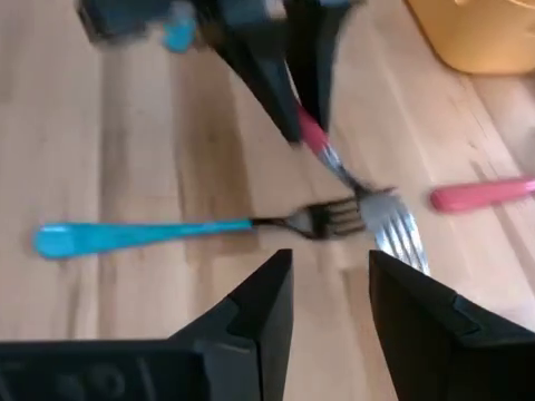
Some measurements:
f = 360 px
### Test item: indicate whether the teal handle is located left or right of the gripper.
Left

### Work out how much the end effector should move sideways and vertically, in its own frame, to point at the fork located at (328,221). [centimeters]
Right 0.6 centimeters, down 3.8 centimeters

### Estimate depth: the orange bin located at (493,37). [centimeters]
29.7 centimeters

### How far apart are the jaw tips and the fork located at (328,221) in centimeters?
12.2 centimeters

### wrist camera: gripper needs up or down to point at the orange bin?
Up

